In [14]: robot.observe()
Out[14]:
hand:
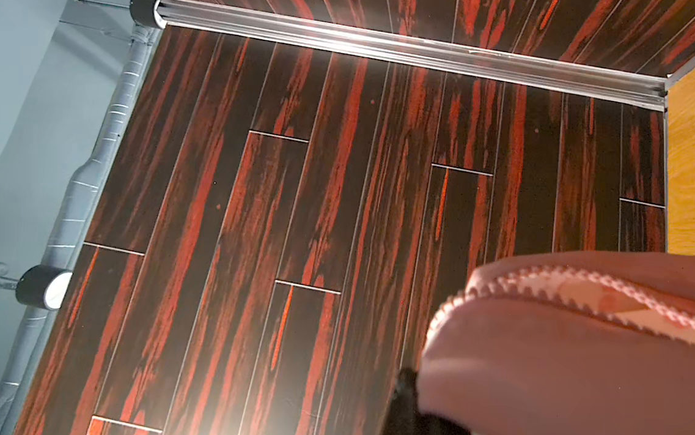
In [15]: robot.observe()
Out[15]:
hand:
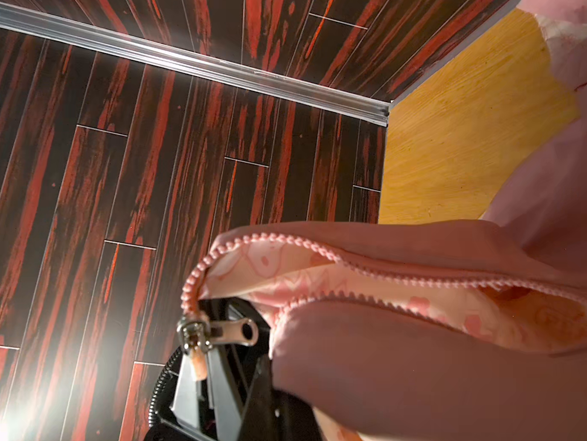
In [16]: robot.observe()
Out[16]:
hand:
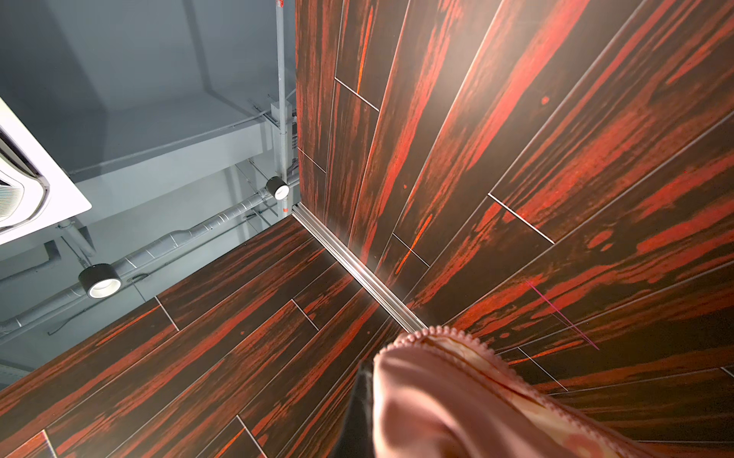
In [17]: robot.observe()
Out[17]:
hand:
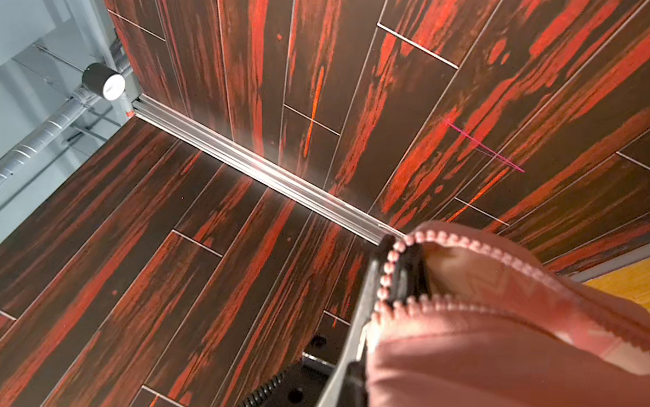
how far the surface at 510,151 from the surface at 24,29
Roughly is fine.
266 centimeters
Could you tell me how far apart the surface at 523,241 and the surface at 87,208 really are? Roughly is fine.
83 centimeters
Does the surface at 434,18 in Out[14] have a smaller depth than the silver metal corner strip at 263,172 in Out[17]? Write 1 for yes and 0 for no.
1
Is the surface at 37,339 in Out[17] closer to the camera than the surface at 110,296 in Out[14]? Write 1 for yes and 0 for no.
1
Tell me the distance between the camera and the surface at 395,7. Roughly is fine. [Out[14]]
64 centimeters
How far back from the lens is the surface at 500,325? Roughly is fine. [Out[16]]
52 centimeters
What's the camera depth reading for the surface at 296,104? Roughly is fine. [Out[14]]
77 centimeters
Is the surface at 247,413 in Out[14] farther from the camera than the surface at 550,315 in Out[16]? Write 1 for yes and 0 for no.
1
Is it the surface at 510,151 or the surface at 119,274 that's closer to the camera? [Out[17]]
the surface at 510,151
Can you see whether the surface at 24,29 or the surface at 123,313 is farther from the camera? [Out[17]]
the surface at 24,29
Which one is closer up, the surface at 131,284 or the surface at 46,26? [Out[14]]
the surface at 131,284
